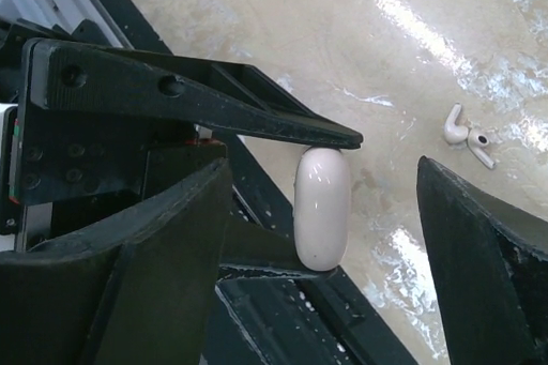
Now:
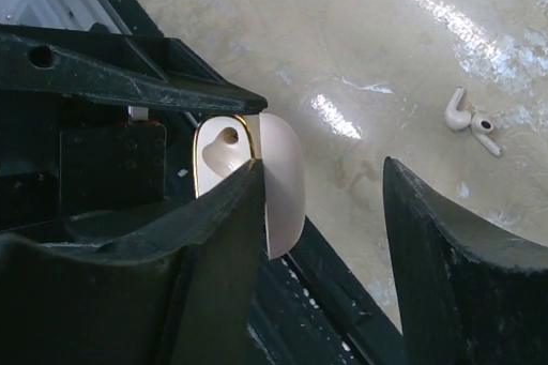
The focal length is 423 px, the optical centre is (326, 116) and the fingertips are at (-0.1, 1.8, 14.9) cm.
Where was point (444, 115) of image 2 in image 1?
[443, 128]
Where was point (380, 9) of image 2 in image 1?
[383, 25]
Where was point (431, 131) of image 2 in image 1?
[429, 143]
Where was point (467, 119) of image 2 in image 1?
[464, 133]
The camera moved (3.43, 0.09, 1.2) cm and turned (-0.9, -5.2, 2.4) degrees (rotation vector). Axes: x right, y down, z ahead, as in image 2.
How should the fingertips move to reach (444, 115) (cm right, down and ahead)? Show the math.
In image 1: (443, 128)
Lens distortion: small
Corrected for the turn = (443, 128) rotated by (0.9, 5.2, -2.4) degrees = (486, 116)
Disparity in x = 486 - 444 = 42 px
Pixels from centre = 486 - 326 = 160 px
Depth = (focal length × move right - pixels from centre × move ahead) / disparity = (423 × 3.43 - 160 × 1.2) / 42 = (1450.89 - 192) / 42 = 1258.89 / 42 = 30.0 cm
Right of the camera = (x - centre x) × depth / focal length = (444 - 326) × 30.0 / 423 = 8.4 cm
Down from the camera = (y - centre y) × depth / focal length = (115 - 116) × 30.0 / 423 = -0.1 cm
Offset = (right, down, depth) - fingertips = (8.4, -0.1, 30.0) - (-0.1, 1.8, 14.9) = (8.5, -1.9, 15.1) cm
Is that point where the fingertips would close? no
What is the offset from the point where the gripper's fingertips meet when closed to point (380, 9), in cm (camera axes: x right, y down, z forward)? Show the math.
In image 1: (383, 25)
Lens distortion: small
Corrected for the turn = (383, 25) rotated by (0.9, 5.2, -2.4) degrees = (419, 13)
Disparity in x = 419 - 380 = 39 px
Pixels from centre = 419 - 326 = 93 px
Depth = (focal length × move right - pixels from centre × move ahead) / disparity = (423 × 3.43 - 93 × 1.2) / 39 = (1450.89 - 111.6) / 39 = 1339.29 / 39 = 34.3 cm
Right of the camera = (x - centre x) × depth / focal length = (380 - 326) × 34.3 / 423 = 4.4 cm
Down from the camera = (y - centre y) × depth / focal length = (9 - 116) × 34.3 / 423 = -8.7 cm
Offset = (right, down, depth) - fingertips = (4.4, -8.7, 34.3) - (-0.1, 1.8, 14.9) = (4.5, -10.5, 19.4) cm
Is that point where the fingertips would close? no
